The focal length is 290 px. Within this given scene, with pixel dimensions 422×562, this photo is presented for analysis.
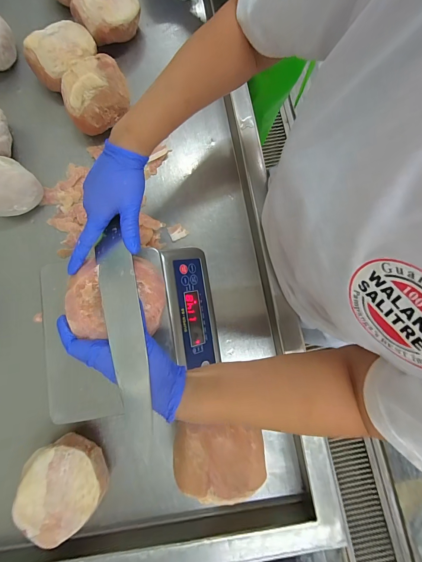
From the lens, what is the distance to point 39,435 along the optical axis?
0.526m

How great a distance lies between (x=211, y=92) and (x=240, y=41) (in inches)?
2.42

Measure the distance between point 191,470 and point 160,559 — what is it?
0.149 meters

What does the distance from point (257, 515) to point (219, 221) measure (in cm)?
47.1

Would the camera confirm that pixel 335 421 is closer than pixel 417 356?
No

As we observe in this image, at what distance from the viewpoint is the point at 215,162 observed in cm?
54.9

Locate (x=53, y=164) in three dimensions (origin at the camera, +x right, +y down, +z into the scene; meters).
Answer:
(-0.340, -0.254, 0.541)

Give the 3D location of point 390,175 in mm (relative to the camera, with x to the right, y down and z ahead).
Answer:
(124, -79, 209)

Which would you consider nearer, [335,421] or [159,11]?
[335,421]

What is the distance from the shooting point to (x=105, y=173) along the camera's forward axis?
1.031ft

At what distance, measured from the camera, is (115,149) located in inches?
12.08

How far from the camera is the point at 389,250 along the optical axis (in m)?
0.229

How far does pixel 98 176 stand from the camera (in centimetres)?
32.1

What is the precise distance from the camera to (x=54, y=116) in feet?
1.749

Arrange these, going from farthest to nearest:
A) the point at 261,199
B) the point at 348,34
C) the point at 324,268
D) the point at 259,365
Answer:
1. the point at 261,199
2. the point at 259,365
3. the point at 324,268
4. the point at 348,34

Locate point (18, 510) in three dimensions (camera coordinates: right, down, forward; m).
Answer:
(-0.277, 0.311, 0.446)

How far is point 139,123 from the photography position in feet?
1.002

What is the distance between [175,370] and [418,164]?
0.908 feet

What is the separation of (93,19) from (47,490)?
0.805m

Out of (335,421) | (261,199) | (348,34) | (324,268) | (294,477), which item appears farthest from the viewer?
(294,477)

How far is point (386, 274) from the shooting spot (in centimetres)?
23.8

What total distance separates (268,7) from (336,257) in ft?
0.834

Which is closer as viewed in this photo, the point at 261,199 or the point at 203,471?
the point at 203,471
